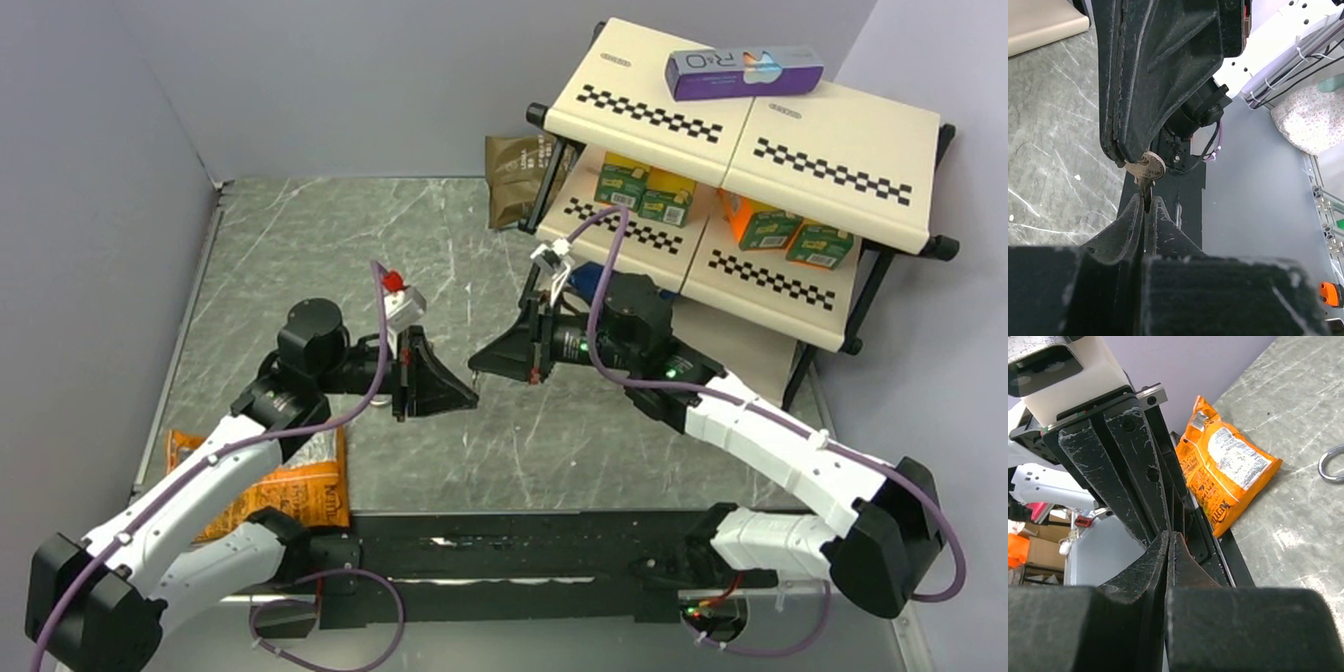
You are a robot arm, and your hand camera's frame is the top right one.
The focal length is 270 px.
* **distance from the small silvery key at (x=1150, y=168) to the spot at pixel (x=1282, y=110):** 80cm
* **range to the small silvery key at (x=1150, y=168):** 12cm
* **camera depth of the spot at pixel (x=1161, y=153):** 51cm
* **the spot at pixel (x=1179, y=190) or the spot at pixel (x=1302, y=187) in front:** The spot at pixel (x=1179, y=190)
* **sensor-to-spot at pixel (x=1282, y=110) distance:** 83cm
* **the spot at pixel (x=1306, y=258) → the spot at pixel (x=1125, y=205) length:** 44cm
* **farther target (the spot at pixel (x=1125, y=205), the spot at pixel (x=1306, y=258)):** The spot at pixel (x=1306, y=258)
* **the spot at pixel (x=1329, y=285) depth estimate:** 58cm
